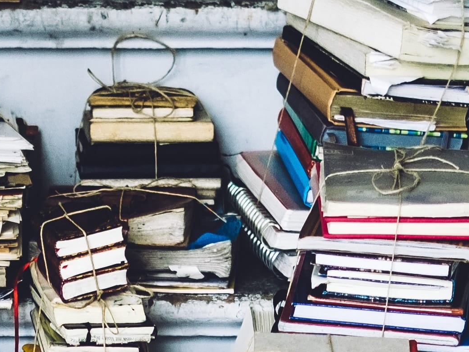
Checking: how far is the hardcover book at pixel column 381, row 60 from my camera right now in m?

1.43

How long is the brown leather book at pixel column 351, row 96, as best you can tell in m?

0.23

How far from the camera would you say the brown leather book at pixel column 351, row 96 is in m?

1.50

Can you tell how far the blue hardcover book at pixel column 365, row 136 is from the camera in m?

1.52

